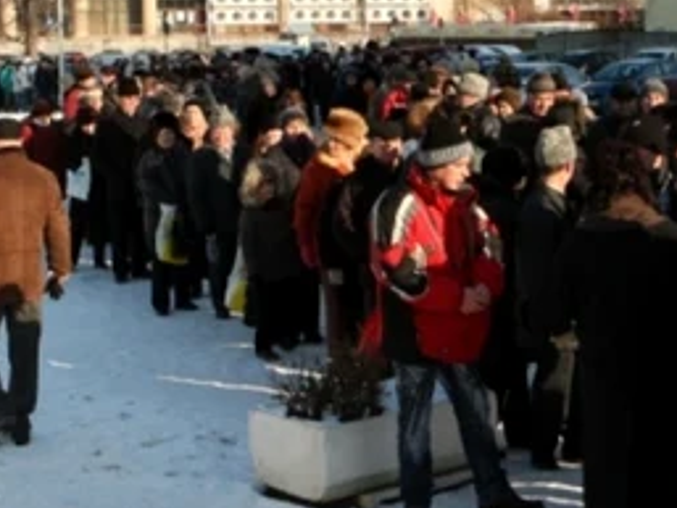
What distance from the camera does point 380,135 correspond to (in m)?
9.68

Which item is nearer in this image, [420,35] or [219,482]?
[219,482]

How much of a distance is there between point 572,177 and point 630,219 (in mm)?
2067

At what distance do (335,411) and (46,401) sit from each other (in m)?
3.18

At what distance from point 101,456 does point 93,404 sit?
1314mm

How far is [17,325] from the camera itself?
930cm

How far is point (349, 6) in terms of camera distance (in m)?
78.9

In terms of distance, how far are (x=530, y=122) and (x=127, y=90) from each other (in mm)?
6172

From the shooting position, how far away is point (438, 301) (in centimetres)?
714

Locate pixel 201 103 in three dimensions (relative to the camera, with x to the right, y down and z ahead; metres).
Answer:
(-1.20, -1.33, 14.48)

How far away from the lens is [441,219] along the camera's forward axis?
727 centimetres

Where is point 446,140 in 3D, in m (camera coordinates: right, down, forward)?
(0.48, -0.50, 7.20)

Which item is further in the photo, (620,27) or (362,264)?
(620,27)

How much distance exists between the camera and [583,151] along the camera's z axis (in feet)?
30.6

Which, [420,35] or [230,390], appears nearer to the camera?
[230,390]

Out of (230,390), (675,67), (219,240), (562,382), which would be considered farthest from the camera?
(675,67)

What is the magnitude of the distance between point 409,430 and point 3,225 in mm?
2954

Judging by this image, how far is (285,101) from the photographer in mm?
13785

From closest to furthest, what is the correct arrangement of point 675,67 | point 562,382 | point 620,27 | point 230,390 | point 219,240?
point 562,382, point 230,390, point 219,240, point 675,67, point 620,27

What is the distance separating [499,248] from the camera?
744 cm

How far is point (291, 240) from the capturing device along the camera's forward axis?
11.2 metres

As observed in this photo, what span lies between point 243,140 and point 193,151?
1.09 metres

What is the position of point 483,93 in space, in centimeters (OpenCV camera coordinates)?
(123, -137, 1379)
